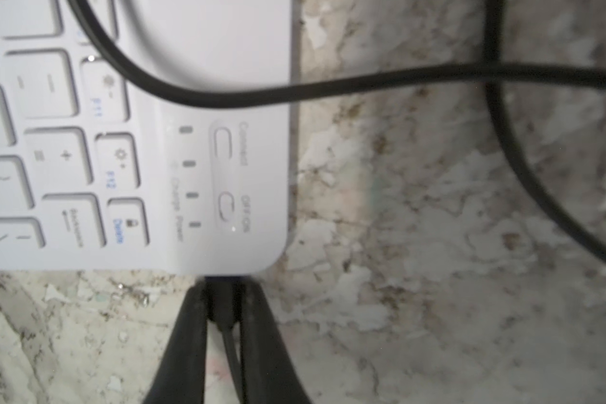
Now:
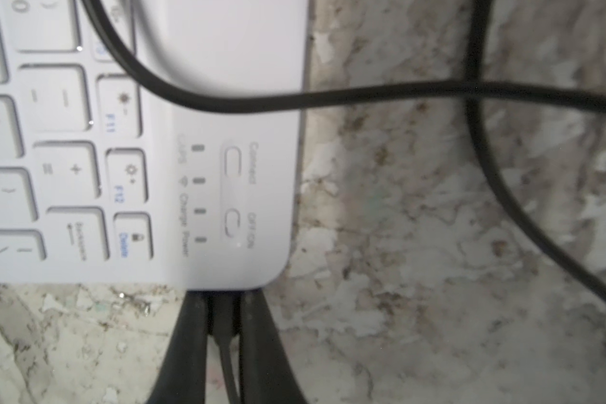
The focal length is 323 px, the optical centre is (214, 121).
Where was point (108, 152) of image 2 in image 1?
[97, 137]
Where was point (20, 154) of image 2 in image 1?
[12, 142]
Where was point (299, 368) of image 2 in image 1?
[301, 361]
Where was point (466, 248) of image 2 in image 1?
[475, 241]
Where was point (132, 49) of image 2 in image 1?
[115, 35]
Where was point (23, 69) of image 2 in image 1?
[8, 56]
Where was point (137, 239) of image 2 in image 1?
[131, 225]
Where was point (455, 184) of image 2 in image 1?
[461, 173]
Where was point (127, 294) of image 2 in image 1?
[125, 285]
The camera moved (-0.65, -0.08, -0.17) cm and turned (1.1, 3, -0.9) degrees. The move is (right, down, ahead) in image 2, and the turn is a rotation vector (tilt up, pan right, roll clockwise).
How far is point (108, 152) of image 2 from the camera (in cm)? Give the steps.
In image 1: (97, 137)
Lens distortion: small
Corrected for the turn = (97, 137) rotated by (-1.1, -3, 0.9) degrees = (77, 142)
Shift in x = 77 - 108 = -31 px
Pixels from centre = 77 - 214 = -137 px
Depth = (focal length * move right - pixels from centre * move ahead) / shift = (323 * (-0.65) - (-137) * (-0.17)) / (-31) = (-209.95 - 23.29) / (-31) = -233.24 / (-31) = 7.5 cm
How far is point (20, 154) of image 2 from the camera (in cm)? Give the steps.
In image 1: (12, 142)
Lens distortion: small
Corrected for the turn = (12, 142) rotated by (-1.1, -3, 0.9) degrees = (-13, 146)
Shift in x = -13 - 20 = -33 px
Pixels from centre = -13 - 214 = -227 px
Depth = (focal length * move right - pixels from centre * move ahead) / shift = (323 * (-0.65) - (-227) * (-0.17)) / (-33) = (-209.95 - 38.59) / (-33) = -248.54 / (-33) = 7.5 cm
